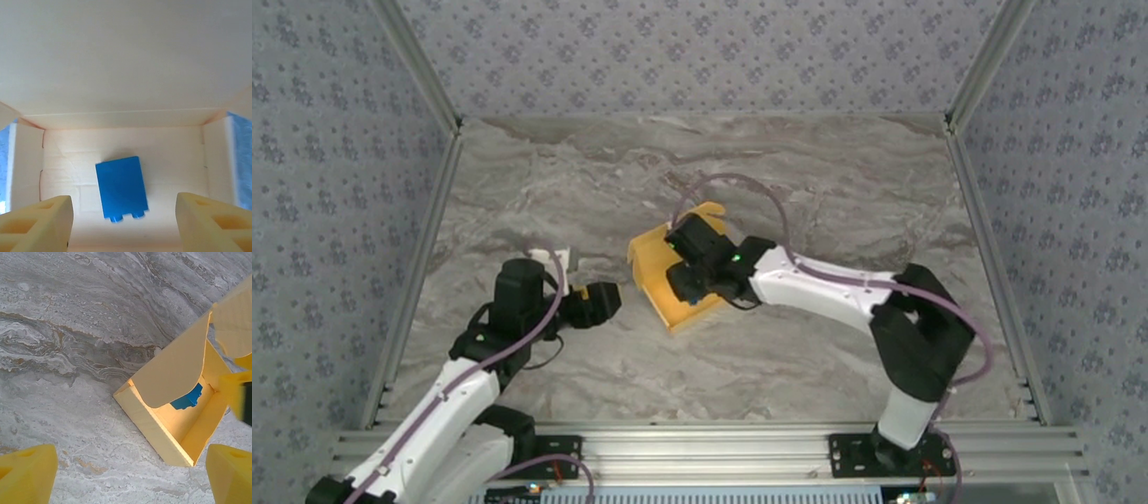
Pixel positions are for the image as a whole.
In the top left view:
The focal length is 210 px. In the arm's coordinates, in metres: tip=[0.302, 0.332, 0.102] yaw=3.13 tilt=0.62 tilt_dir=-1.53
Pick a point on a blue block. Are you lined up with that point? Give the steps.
Blue block: pixel (121, 188)
Spot straight below the gripper: (126, 190)
Error right in the image ≈ -0.004 m
Error up in the image ≈ 0.002 m
Image right, in the arm's axes = (cos(yaw), sin(yaw)) = (cos(3.13), sin(3.13)) = (-1.000, 0.012)
Image up, in the arm's axes = (-sin(yaw), cos(yaw)) = (-0.012, -1.000)
Move = error right × image right + error up × image up = -0.004 × (-1.000, 0.012) + 0.002 × (-0.012, -1.000) = (0.004, -0.002) m
New position = tip + move = (0.302, 0.332) + (0.004, -0.002) = (0.306, 0.330) m
Distance to move = √(0.004² + (-0.002)²) = 0.004 m
Lined up (within 0.02 m)? 0.004 < 0.02, so yes
